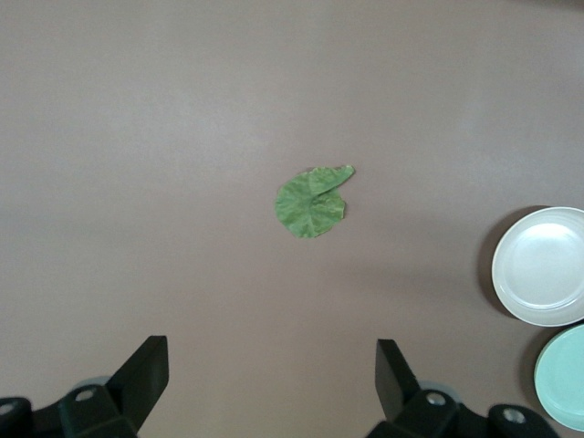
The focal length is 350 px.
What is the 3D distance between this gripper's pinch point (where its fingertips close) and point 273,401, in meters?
0.552

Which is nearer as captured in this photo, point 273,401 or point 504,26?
point 504,26

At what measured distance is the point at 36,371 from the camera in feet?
2.173

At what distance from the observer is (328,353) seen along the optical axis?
629mm

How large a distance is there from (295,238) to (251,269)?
9.4 cm

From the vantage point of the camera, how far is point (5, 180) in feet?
2.016

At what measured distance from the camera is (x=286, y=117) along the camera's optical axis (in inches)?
22.72

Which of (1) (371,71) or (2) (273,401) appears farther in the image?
(2) (273,401)

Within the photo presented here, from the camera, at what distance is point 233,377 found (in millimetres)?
644

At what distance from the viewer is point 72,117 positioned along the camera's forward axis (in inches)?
23.38

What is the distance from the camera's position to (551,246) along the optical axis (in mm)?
576

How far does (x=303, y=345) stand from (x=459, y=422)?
1.822ft

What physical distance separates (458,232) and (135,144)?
0.563 meters

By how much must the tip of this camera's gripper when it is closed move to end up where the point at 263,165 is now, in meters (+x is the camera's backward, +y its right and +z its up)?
(-0.426, -0.042, 0.158)

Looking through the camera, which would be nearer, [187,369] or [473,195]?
[473,195]

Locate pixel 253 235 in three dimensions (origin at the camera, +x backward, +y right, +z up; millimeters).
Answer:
(-607, -71, -22)

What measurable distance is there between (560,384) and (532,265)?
0.217 meters

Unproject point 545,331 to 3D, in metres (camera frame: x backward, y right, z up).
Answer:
(-0.605, 0.432, -0.188)

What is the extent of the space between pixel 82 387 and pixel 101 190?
58.0cm

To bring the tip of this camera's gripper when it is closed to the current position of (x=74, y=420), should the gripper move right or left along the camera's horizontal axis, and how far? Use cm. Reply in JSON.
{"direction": "left", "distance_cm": 4.8}

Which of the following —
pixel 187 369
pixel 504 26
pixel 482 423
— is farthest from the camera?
pixel 187 369

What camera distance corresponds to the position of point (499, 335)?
61.0cm

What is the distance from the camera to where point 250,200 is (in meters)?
0.599

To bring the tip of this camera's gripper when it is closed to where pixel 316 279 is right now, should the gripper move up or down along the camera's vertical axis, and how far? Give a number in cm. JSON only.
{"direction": "down", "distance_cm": 3.6}

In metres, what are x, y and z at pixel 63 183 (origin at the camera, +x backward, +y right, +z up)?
(-0.611, -0.403, 0.068)

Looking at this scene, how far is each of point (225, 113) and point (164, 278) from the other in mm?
306

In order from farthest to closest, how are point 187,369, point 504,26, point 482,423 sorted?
1. point 187,369
2. point 504,26
3. point 482,423
